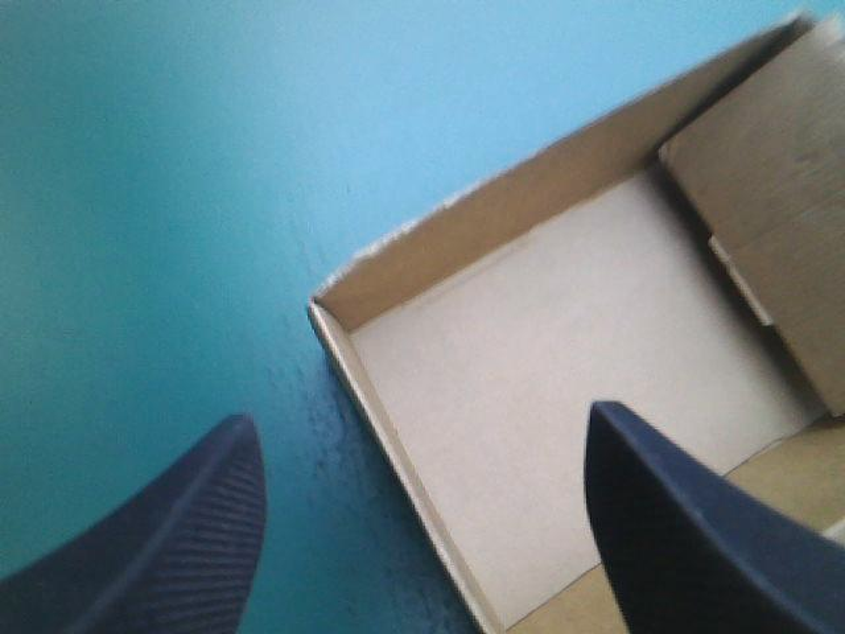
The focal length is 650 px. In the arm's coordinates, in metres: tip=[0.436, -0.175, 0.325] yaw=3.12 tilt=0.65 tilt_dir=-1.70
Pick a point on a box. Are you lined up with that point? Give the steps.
Box: at (564, 287)
Where the gripper would land if it went straight down: (388, 471)
Gap right in the image ~ 0.113 m
Gap up in the image ~ 0.107 m
Image right, in the arm's axes = (cos(yaw), sin(yaw)) = (cos(3.12), sin(3.12)) = (-1.000, 0.022)
Image up, in the arm's axes = (-sin(yaw), cos(yaw)) = (-0.022, -1.000)
Move = gap right * image right + gap up * image up = 0.113 * (-1.000, 0.022) + 0.107 * (-0.022, -1.000) = (-0.115, -0.105) m
Goal = tip + move = (0.436, -0.175) + (-0.115, -0.105) = (0.321, -0.280) m
Distance to move = sqrt((-0.115)**2 + (-0.105)**2) = 0.156 m
Lined up (within 0.02 m)? 0.156 >= 0.02, so no
